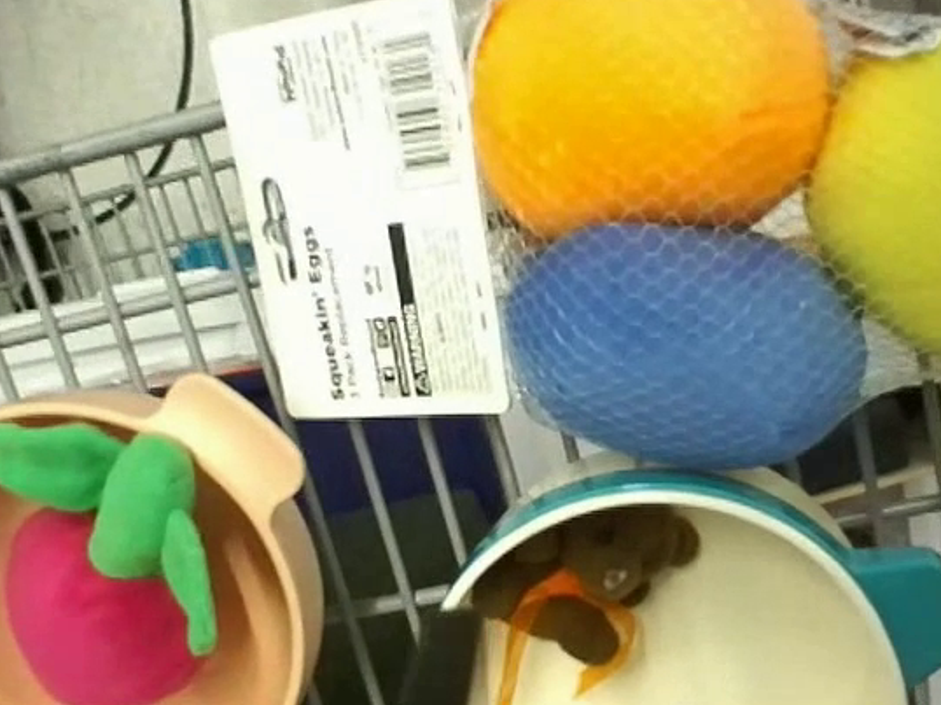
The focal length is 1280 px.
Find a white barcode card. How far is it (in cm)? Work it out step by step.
Location: (338, 79)
Edge pixels: (329, 11), (391, 416)
Span in pixels = sqrt((391 - 329)**2 + (416 - 11)**2) = 410 px
Physical span ~ 10.5 cm
Distance from the camera = focal length * physical span / span in pixels = 1280 * 10.5 / 410 = 32.8 cm
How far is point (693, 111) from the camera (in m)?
0.279
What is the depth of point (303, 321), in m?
0.360
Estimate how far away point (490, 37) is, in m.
0.298
